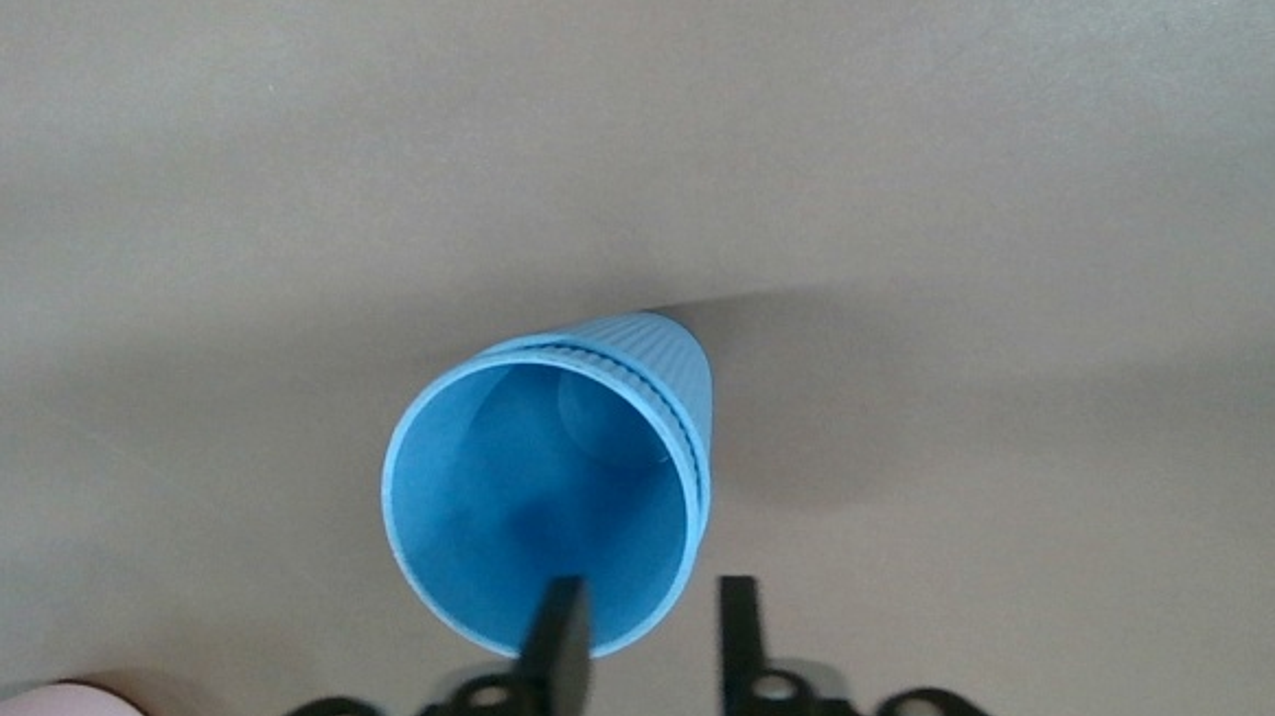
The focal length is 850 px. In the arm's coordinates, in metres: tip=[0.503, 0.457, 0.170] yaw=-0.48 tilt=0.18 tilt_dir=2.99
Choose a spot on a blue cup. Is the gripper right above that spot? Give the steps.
Blue cup: at (553, 458)
Where the gripper would land: (696, 516)
Offset right in the picture ≈ -0.067 m
Offset up in the picture ≈ -0.016 m, after correcting for the viewing angle (in raw pixels, the point is above the landing spot)
Picture right, in the arm's axes = (cos(yaw), sin(yaw)) = (cos(-0.48), sin(-0.48)) = (0.887, -0.462)
Picture up, in the arm's axes = (-sin(yaw), cos(yaw)) = (0.462, 0.887)
Move = offset right × picture right + offset up × picture up = -0.067 × (0.887, -0.462) + (-0.016) × (0.462, 0.887) = (-0.067, 0.017) m
Target = tip + move = (0.503, 0.457) + (-0.067, 0.017) = (0.436, 0.474) m
Distance to move = √((-0.067)² + 0.017²) = 0.069 m
Lined up (within 0.02 m)? 0.069 ≥ 0.02, so no
